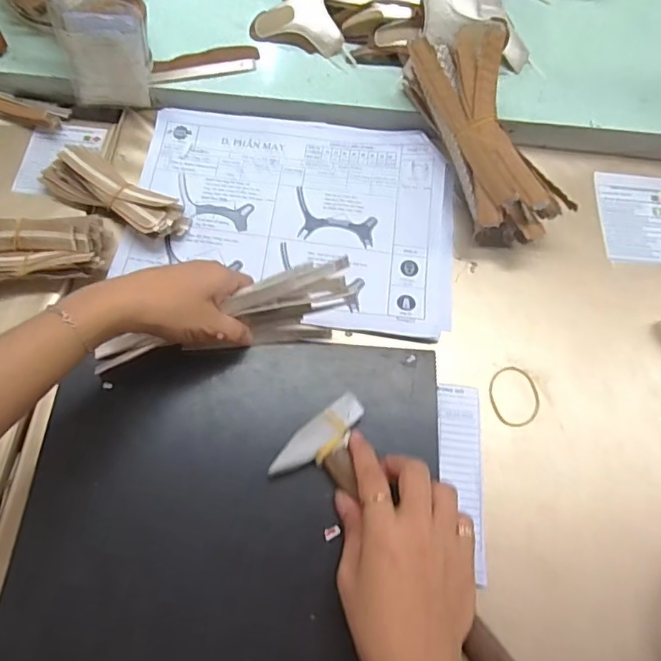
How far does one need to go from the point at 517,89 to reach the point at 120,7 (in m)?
0.39

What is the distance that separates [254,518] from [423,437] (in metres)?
0.14

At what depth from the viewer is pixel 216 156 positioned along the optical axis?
52.4cm

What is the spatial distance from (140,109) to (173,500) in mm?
392

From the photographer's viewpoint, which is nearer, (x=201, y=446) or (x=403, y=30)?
(x=201, y=446)

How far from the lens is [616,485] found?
0.45 m

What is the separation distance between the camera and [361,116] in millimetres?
536

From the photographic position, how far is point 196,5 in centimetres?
56.1

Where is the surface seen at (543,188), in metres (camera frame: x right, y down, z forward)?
(0.177, -0.121, 0.468)

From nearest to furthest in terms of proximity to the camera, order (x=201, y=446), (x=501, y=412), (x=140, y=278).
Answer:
(x=140, y=278) → (x=201, y=446) → (x=501, y=412)

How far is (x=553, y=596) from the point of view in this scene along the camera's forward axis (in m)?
0.42

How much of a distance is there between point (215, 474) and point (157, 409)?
6.9cm

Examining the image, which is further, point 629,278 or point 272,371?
point 629,278

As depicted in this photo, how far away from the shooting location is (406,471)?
0.37m

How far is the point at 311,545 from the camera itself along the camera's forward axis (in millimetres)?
400

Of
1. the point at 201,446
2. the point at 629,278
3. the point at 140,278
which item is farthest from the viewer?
the point at 629,278

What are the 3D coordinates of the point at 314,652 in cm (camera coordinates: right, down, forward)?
(-1.3, 21.6, 38.1)

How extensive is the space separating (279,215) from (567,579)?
0.37m

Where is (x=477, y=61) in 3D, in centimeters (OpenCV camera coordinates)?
(12.7, -23.7, 47.1)

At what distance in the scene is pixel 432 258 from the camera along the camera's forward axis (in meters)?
0.50

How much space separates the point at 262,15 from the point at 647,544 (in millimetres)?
587

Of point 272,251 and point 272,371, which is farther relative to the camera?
point 272,251

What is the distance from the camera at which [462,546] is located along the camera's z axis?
1.217ft
